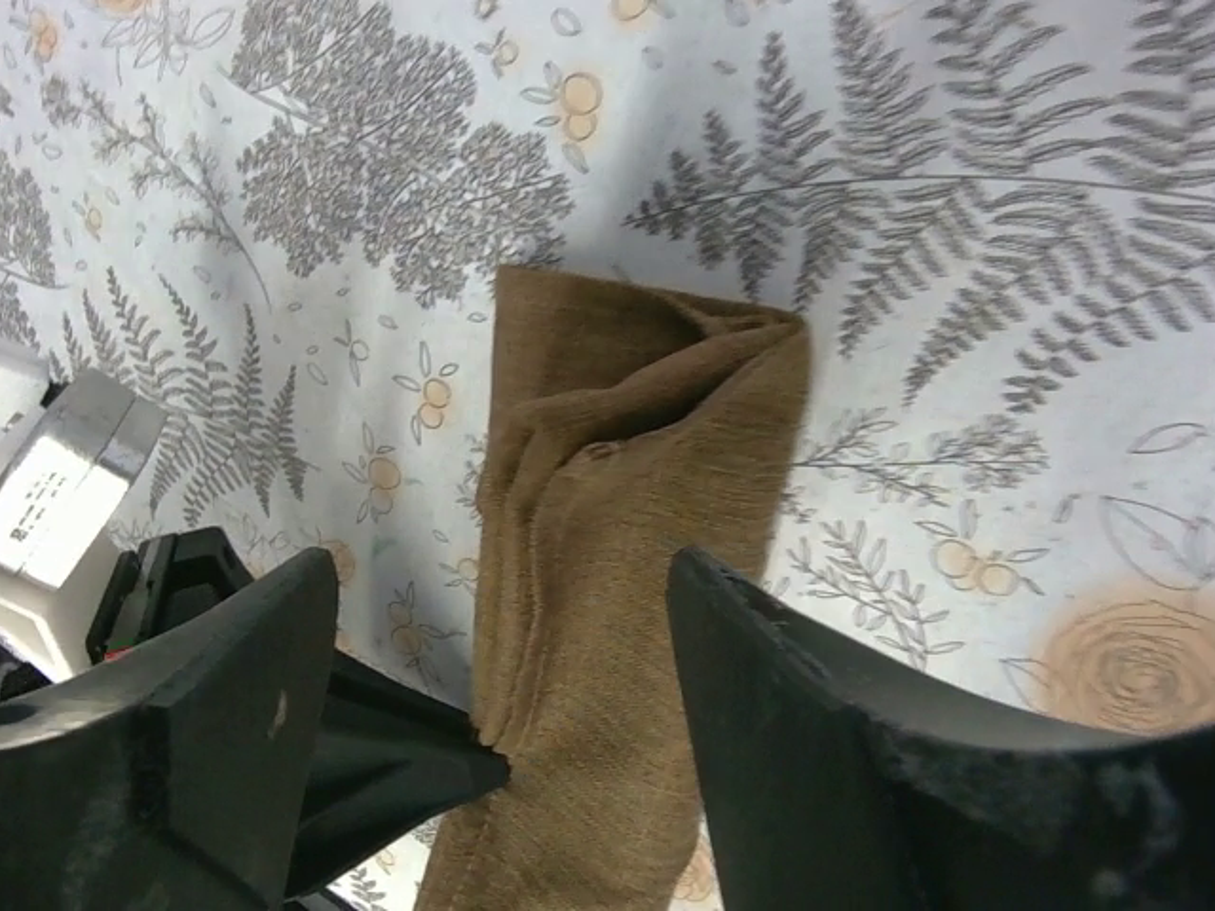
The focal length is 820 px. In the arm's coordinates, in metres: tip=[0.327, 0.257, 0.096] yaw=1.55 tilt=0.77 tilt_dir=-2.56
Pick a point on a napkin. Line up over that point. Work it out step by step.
Napkin: at (642, 456)
Going straight down, the gripper lands at: (632, 474)
Offset right in the image ≈ 0.002 m
Offset up in the image ≈ 0.005 m
Image right, in the arm's axes = (cos(yaw), sin(yaw)) = (cos(1.55), sin(1.55)) = (0.021, 1.000)
Image up, in the arm's axes = (-sin(yaw), cos(yaw)) = (-1.000, 0.021)
Move = offset right · image right + offset up · image up = 0.002 · (0.021, 1.000) + 0.005 · (-1.000, 0.021) = (-0.005, 0.002) m
New position = tip + move = (0.327, 0.257) + (-0.005, 0.002) = (0.322, 0.259) m
Distance to move = √((-0.005)² + 0.002²) = 0.005 m
Lined up before the move (within 0.02 m)? 0.005 < 0.02, so yes
